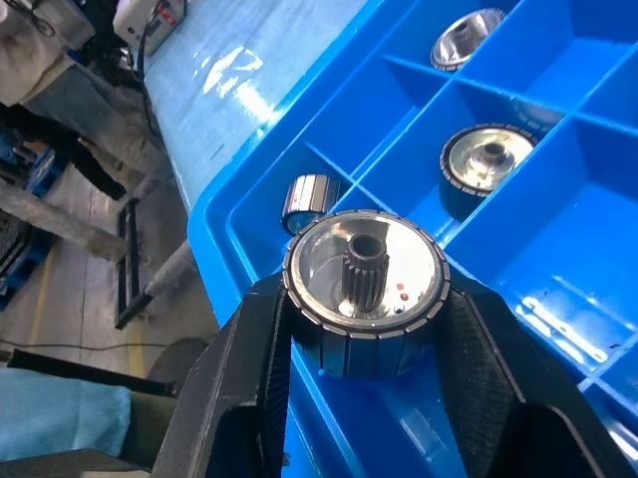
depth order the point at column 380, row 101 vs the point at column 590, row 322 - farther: the point at column 380, row 101
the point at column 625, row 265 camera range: 12.0 cm
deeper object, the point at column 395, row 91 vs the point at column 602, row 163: the point at column 395, row 91
